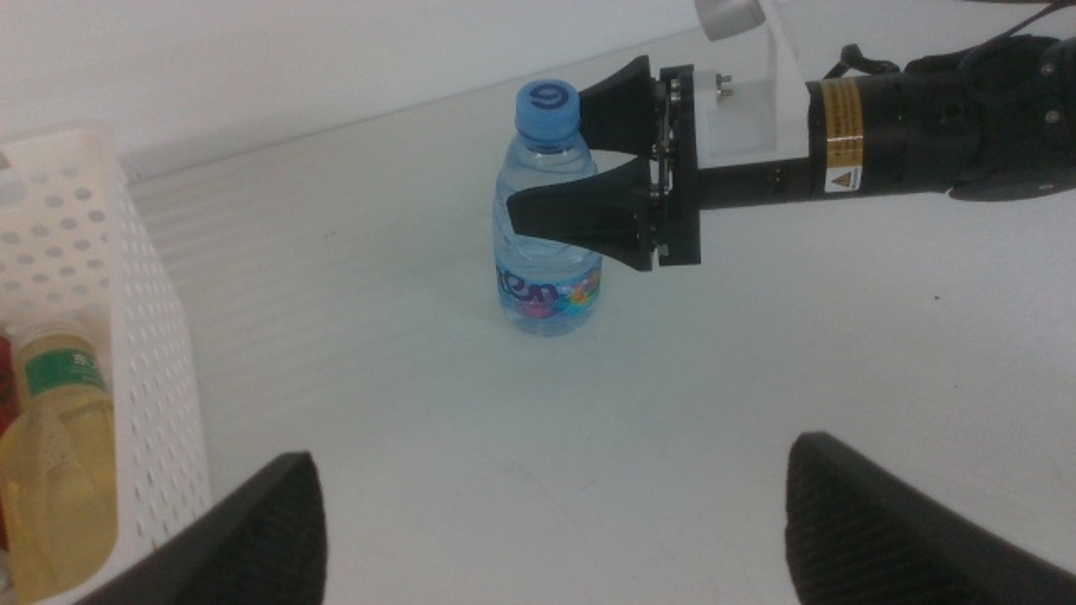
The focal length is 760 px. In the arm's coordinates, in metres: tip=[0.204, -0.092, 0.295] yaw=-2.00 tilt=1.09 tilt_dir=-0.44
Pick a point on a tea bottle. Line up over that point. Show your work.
Tea bottle: at (59, 462)
Where the gripper would land: below the image
Offset right in the image ≈ -0.223 m
Offset up in the image ≈ 0.125 m
Image right, in the arm's axes = (cos(yaw), sin(yaw)) = (cos(-2.00), sin(-2.00)) = (-0.416, -0.909)
Image up, in the arm's axes = (-sin(yaw), cos(yaw)) = (0.909, -0.416)
Move = offset right × image right + offset up × image up = -0.223 × (-0.416, -0.909) + 0.125 × (0.909, -0.416) = (0.206, 0.151) m
Target = tip + move = (0.204, -0.092) + (0.206, 0.151) = (0.410, 0.059) m
Length of the move = √(0.206² + 0.151²) = 0.255 m
Lined up before moving (within 0.02 m)? 0.255 ≥ 0.02, so no
